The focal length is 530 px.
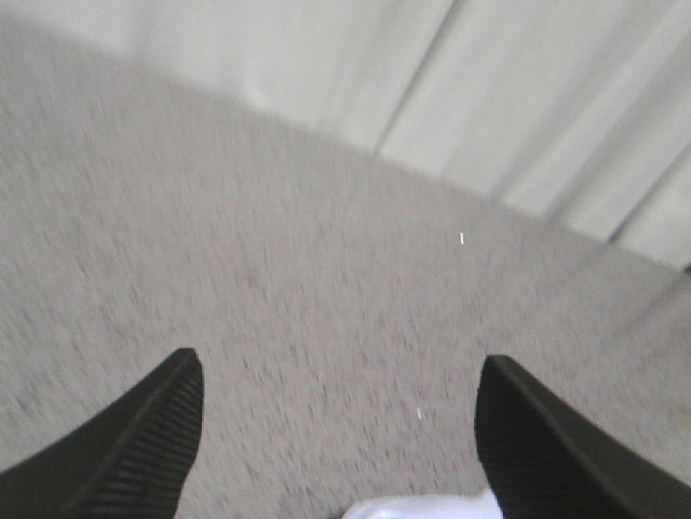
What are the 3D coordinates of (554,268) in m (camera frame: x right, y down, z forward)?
(0.234, 0.035, 0.601)

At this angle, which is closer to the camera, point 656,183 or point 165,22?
point 165,22

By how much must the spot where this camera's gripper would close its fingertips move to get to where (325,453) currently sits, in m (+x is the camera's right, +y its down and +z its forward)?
(-0.011, 0.082, 0.169)

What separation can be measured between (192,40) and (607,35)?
0.419 m

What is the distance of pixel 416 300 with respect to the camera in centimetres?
42.9

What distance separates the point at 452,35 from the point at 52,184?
374 mm

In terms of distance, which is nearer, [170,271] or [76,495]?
[76,495]

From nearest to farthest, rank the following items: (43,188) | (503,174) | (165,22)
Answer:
(43,188) < (165,22) < (503,174)

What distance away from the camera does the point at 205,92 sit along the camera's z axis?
50.3 centimetres

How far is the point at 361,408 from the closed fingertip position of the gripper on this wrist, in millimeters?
215

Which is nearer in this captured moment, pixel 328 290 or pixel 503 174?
pixel 328 290

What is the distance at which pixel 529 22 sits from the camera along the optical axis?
52.0cm

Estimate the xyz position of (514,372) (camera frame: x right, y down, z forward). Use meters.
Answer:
(0.033, 0.026, 0.104)

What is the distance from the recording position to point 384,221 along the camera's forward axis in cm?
49.5

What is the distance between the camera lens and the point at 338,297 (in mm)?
383

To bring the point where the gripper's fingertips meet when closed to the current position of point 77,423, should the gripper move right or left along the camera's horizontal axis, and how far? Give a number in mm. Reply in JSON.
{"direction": "left", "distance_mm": 118}

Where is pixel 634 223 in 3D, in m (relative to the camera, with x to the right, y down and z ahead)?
(0.413, -0.021, 0.770)

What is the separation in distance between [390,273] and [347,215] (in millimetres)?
68

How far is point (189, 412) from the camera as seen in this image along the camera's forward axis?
0.101 m

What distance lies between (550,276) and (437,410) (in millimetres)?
293

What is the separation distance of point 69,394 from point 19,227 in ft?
0.350

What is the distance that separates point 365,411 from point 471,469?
0.245 feet

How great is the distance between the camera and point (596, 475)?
0.072 meters

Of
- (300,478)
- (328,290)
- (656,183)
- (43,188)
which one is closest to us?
(300,478)

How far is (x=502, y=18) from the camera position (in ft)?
1.667

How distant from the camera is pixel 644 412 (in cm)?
47.0

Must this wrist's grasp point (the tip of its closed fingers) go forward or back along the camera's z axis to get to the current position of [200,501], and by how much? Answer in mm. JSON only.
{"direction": "forward", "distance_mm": 122}
